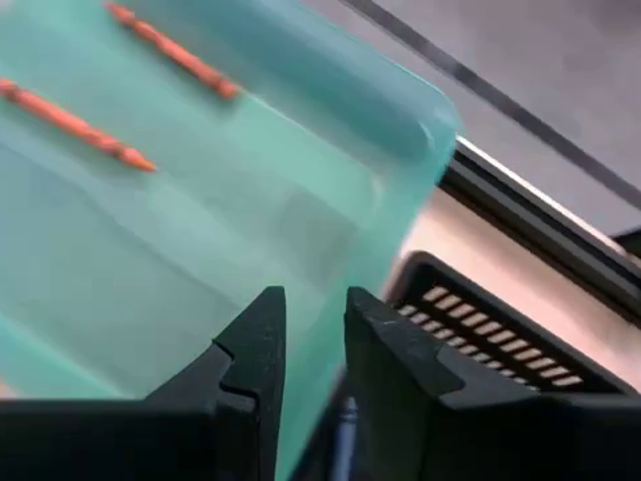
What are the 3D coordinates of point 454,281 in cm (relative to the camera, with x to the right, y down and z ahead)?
(5.4, 1.7, 18.2)

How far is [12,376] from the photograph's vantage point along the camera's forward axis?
17.2 centimetres

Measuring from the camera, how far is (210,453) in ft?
0.110

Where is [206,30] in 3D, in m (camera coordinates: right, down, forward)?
(-0.066, -0.122, 0.244)

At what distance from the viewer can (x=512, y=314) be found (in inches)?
7.26

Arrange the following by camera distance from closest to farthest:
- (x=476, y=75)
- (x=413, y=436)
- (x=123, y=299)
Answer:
(x=413, y=436) < (x=123, y=299) < (x=476, y=75)

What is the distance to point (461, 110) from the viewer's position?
144.0 cm

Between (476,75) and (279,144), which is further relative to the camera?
(476,75)

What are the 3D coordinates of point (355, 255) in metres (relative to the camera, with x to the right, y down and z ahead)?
(0.018, 0.008, 0.229)

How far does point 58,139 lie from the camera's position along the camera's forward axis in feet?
0.687

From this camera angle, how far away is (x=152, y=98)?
231mm

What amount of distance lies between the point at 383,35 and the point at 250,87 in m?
1.387

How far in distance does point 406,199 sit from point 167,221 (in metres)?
0.117

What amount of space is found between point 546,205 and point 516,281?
0.047 m

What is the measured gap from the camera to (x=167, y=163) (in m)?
0.221

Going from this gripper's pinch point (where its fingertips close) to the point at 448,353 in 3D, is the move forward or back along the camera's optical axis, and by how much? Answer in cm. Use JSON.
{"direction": "back", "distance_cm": 3.6}

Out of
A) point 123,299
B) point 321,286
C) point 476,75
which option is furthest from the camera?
point 476,75

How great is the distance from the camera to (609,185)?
1501 mm

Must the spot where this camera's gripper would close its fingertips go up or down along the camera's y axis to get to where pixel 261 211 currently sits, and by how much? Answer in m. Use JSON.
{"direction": "up", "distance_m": 0.033}

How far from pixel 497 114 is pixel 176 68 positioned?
1438mm

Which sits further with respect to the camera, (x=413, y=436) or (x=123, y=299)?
(x=123, y=299)

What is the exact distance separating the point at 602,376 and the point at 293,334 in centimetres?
13.0

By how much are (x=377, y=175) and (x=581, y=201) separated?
1435mm

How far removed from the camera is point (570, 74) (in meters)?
1.641

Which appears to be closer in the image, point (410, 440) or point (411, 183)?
point (410, 440)

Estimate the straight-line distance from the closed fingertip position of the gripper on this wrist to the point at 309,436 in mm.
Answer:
54

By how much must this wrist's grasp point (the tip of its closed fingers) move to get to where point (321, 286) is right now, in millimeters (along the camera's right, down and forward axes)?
(-1, 6, 112)
